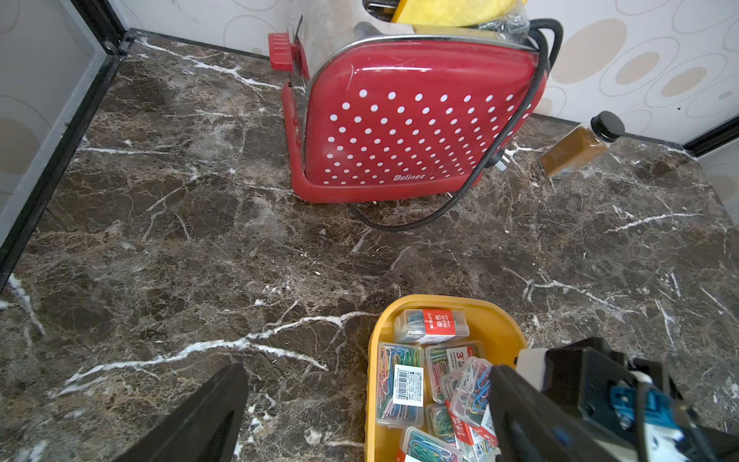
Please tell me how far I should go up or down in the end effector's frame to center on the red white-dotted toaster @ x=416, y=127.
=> Up: 59 millimetres.
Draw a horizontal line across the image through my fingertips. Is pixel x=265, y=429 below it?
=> Yes.
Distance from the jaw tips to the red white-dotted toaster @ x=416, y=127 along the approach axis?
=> 196 millimetres.
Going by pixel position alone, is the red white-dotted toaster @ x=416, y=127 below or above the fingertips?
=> Above.
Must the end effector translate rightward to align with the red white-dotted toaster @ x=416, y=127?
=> Yes.
